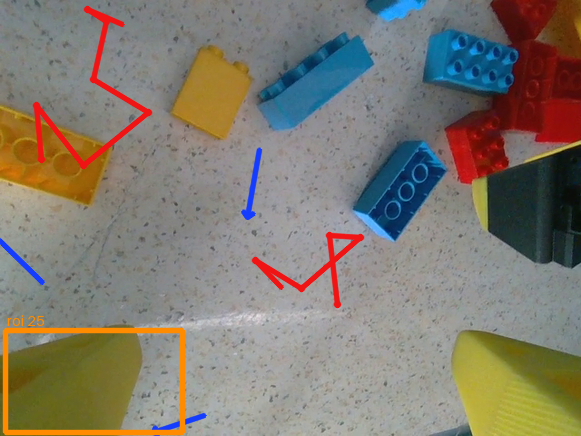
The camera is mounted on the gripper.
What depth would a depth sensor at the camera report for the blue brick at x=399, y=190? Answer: Approx. 23.5 cm.
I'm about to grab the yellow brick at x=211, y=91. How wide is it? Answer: Approx. 3.1 cm.
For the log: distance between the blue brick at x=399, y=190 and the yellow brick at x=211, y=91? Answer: Approx. 13.4 cm.
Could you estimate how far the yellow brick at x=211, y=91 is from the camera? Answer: Approx. 18.9 cm.
